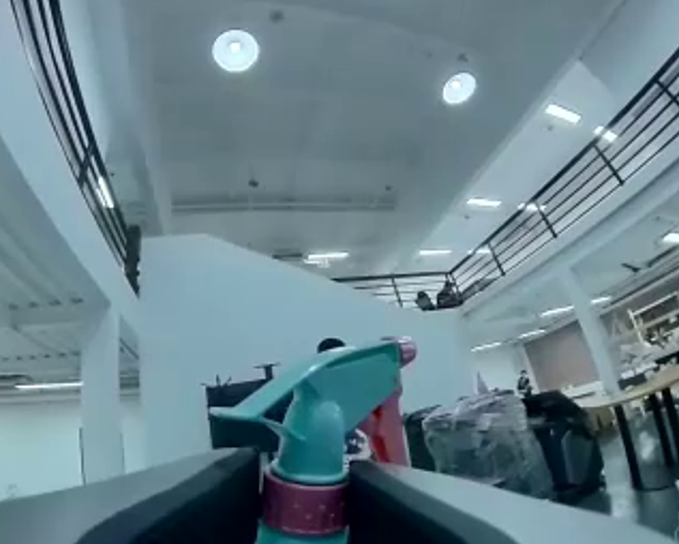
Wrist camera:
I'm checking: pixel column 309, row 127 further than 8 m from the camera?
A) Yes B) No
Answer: B
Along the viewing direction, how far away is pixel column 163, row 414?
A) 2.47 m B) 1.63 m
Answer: A
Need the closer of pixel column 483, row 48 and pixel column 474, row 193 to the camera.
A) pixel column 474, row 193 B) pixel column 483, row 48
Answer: B
